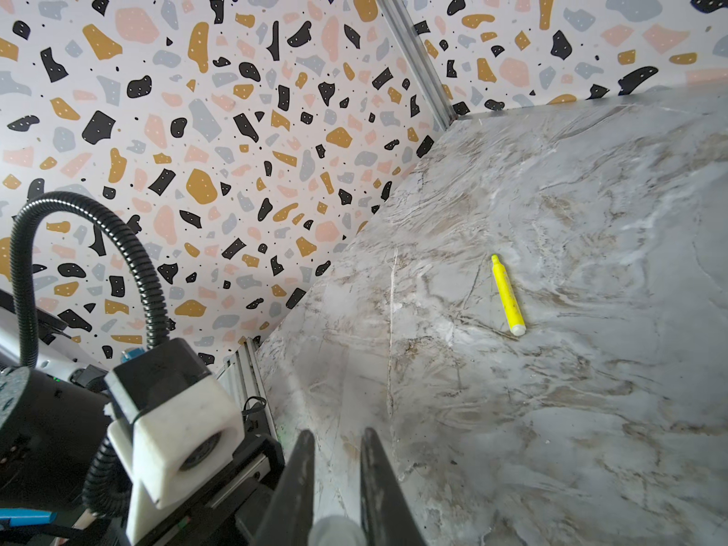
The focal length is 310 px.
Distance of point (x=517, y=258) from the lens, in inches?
16.9
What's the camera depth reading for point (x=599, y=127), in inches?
18.9
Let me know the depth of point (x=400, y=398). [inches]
15.9
